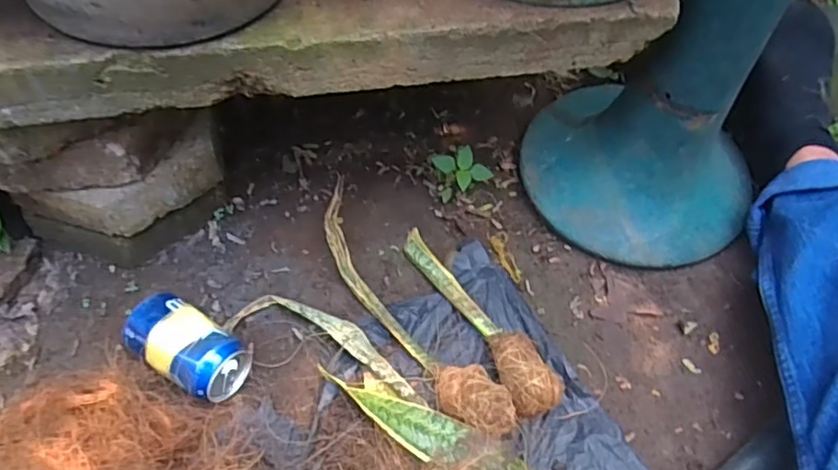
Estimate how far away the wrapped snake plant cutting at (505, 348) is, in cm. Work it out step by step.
Opposite edges: (413, 227), (544, 412)
Actual size ≈ 23.8 cm
Apparent size = √((544 - 413)² + (412 - 227)²) = 227 px
Focal length ≈ 600 px
Depth = focal length · actual size / apparent size = 600 · 23.8 / 227 = 62.9 cm
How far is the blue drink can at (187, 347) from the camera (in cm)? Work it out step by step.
Opposite edges: (133, 309), (241, 387)
Actual size ≈ 12.9 cm
Apparent size = √((241 - 133)² + (387 - 309)²) = 133 px
Depth = focal length · actual size / apparent size = 600 · 12.9 / 133 = 58.2 cm
